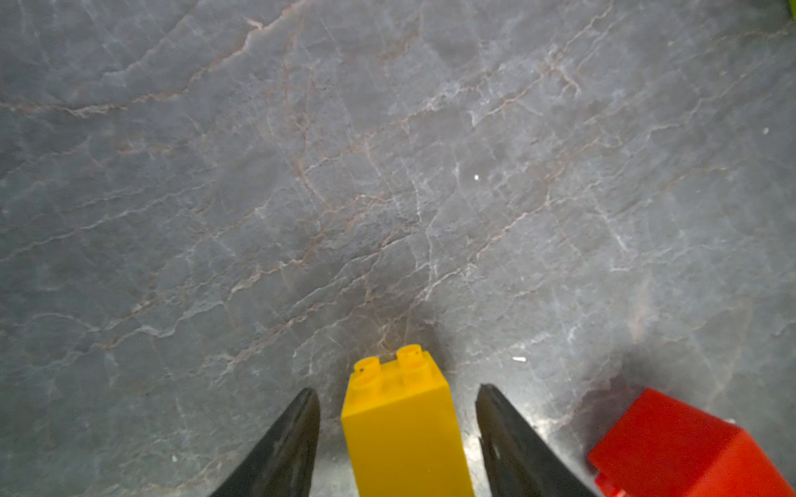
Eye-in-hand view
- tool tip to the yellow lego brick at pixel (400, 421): 0.7 in
